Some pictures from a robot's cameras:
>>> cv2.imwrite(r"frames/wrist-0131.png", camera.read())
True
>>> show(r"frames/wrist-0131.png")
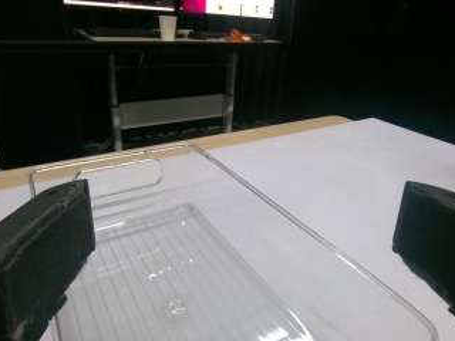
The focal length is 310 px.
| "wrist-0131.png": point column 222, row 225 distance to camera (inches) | 13.2 |
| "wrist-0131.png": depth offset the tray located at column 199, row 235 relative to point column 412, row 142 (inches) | -11.9 |
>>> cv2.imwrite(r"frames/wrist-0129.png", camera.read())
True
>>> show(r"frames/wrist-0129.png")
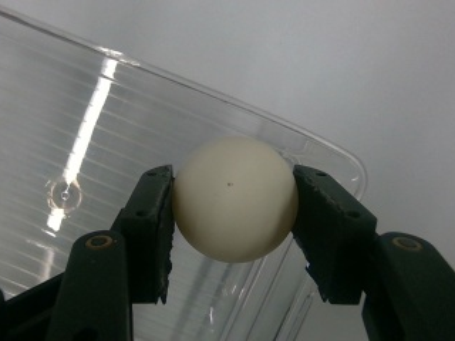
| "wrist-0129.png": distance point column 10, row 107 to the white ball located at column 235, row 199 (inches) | 6.8 |
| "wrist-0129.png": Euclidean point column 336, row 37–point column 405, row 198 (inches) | 4.2 |
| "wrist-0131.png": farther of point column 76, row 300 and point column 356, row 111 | point column 356, row 111 |
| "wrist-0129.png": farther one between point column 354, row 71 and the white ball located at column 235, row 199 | point column 354, row 71 |
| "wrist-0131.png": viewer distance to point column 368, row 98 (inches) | 44.0 |
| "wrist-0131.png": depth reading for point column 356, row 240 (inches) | 13.1 |
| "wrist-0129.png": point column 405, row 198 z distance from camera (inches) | 7.7 |
